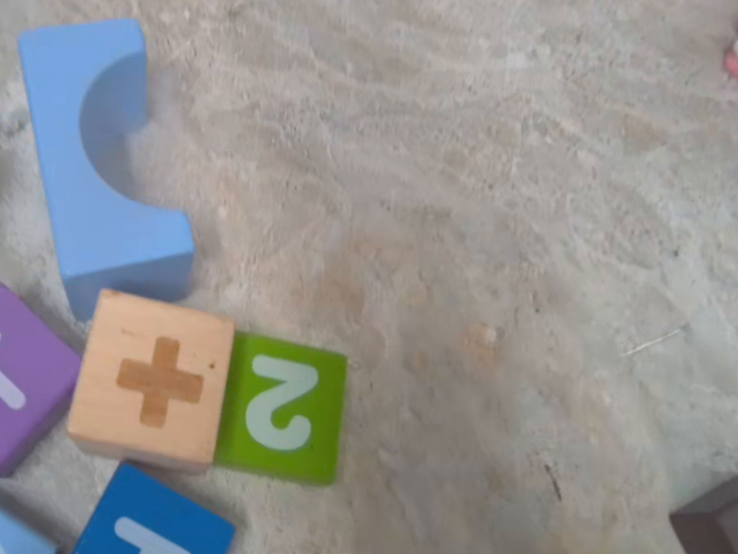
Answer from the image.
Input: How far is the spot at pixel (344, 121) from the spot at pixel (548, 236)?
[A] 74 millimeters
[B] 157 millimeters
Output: [A] 74 millimeters
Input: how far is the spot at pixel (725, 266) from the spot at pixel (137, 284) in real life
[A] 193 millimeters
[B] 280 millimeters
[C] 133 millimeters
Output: [A] 193 millimeters
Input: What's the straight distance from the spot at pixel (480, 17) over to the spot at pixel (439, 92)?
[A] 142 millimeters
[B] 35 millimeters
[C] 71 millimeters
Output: [B] 35 millimeters
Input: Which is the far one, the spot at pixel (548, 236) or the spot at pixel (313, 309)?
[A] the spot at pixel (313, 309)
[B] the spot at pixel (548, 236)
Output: [B] the spot at pixel (548, 236)
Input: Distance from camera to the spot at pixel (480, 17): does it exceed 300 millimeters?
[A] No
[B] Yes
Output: [A] No
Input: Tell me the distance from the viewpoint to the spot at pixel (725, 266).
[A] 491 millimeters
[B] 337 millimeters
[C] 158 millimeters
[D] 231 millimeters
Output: [D] 231 millimeters
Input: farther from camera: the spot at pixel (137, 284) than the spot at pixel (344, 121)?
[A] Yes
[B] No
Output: [B] No
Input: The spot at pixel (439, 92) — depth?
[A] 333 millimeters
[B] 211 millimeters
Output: [B] 211 millimeters
